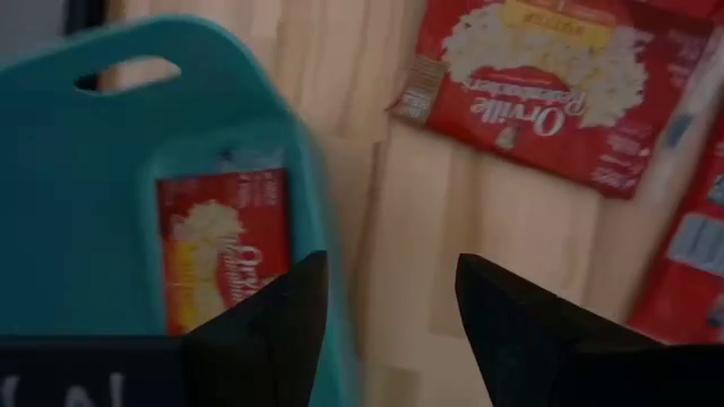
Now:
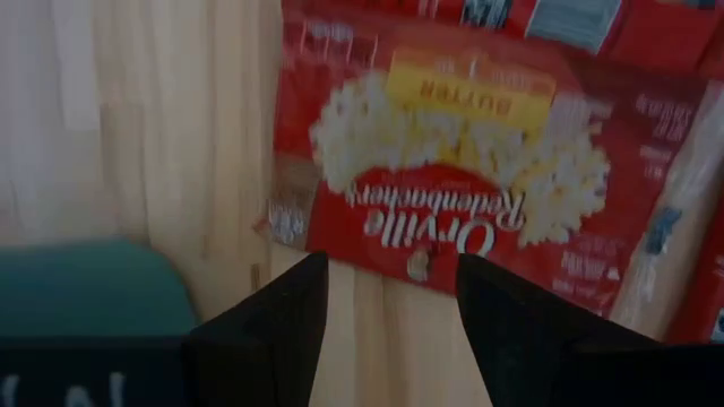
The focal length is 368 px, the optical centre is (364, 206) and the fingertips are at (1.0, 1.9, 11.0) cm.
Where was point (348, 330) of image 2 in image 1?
[441, 194]
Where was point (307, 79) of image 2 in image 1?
[445, 5]
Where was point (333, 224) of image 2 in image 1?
[450, 103]
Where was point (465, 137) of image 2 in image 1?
[550, 49]
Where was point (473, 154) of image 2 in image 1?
[554, 61]
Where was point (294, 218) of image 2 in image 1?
[422, 99]
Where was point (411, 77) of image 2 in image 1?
[519, 7]
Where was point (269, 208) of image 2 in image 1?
[404, 91]
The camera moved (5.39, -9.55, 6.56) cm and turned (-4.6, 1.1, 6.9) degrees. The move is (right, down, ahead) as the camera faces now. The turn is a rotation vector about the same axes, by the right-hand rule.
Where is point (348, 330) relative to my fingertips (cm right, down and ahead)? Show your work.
Same point in image 1: (441, 194)
Lens distortion: small
With the camera's turn undone = (441, 194) rotated by (4.6, -1.1, -6.9) degrees = (430, 156)
Disparity in y = 156 - 330 = -174 px
Pixels from centre = 156 - 206 = -50 px
Depth = (focal length * move down - pixels from centre * move ahead) / disparity = (368 * (-9.55) - (-50) * 6.56) / (-174) = (-3514.4 - (-328)) / (-174) = -3186.4 / (-174) = 18.3 cm
Right of the camera = (x - centre x) * depth / focal length = (348 - 364) * 18.3 / 368 = -0.8 cm
Down from the camera = (y - centre y) * depth / focal length = (330 - 206) * 18.3 / 368 = 6.2 cm
Offset = (right, down, depth) - fingertips = (-0.8, 6.2, 18.3) - (1.0, 1.9, 11.0) = (-1.8, 4.3, 7.3) cm
Is that point where the fingertips would close? no
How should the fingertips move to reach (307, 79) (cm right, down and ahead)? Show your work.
Same point in image 1: (445, 5)
Lens distortion: small
With the camera's turn undone = (445, 5) rotated by (4.6, -1.1, -6.9) degrees = (414, -43)
Disparity in y = -43 - 79 = -122 px
Pixels from centre = -43 - 206 = -249 px
Depth = (focal length * move down - pixels from centre * move ahead) / disparity = (368 * (-9.55) - (-249) * 6.56) / (-122) = (-3514.4 - (-1633.44)) / (-122) = -1880.96 / (-122) = 15.4 cm
Right of the camera = (x - centre x) * depth / focal length = (307 - 364) * 15.4 / 368 = -2.4 cm
Down from the camera = (y - centre y) * depth / focal length = (79 - 206) * 15.4 / 368 = -5.3 cm
Offset = (right, down, depth) - fingertips = (-2.4, -5.3, 15.4) - (1.0, 1.9, 11.0) = (-3.4, -7.2, 4.4) cm
Is that point where the fingertips would close? no
